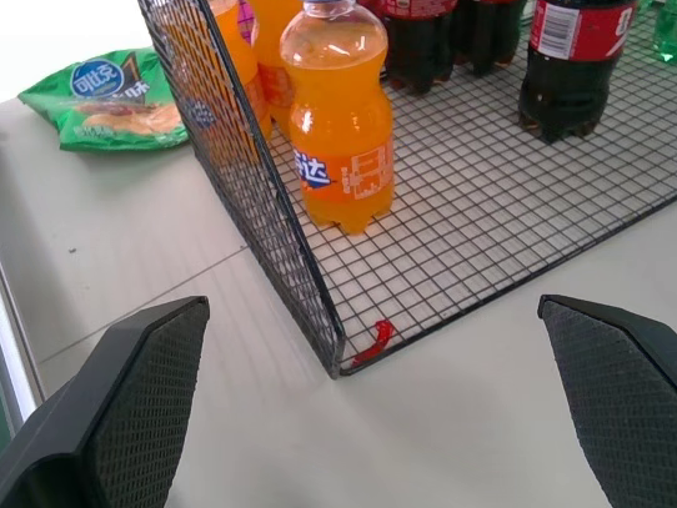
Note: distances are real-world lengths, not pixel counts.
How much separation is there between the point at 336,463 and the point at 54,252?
0.872 feet

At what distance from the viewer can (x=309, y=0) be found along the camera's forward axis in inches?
9.28

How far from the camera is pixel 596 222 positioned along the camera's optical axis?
0.31 meters

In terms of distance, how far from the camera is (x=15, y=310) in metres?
0.23

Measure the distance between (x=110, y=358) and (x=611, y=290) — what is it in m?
0.27

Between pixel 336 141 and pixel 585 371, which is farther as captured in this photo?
pixel 336 141

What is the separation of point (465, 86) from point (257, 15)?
7.81 inches

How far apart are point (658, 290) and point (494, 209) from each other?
107mm

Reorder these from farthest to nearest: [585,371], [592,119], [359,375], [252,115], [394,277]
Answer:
[592,119], [394,277], [359,375], [252,115], [585,371]

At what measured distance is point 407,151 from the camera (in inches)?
15.23

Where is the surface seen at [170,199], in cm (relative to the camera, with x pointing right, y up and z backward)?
(-13.1, 4.3, -38.2)

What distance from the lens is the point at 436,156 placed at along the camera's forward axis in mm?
378

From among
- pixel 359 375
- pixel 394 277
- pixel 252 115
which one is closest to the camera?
pixel 252 115

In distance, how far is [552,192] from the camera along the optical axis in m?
0.33

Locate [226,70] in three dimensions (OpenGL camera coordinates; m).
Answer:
(-0.039, 0.064, -0.172)

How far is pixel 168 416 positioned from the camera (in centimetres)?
8.1

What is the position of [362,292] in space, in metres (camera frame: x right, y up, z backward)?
(0.014, -0.023, -0.292)

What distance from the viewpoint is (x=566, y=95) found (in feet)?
1.11

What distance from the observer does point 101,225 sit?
370mm

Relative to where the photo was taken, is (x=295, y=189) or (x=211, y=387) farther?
(x=295, y=189)

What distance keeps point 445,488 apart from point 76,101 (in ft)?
1.45

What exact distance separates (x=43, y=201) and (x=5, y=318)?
8.86 inches

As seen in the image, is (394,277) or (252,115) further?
(394,277)
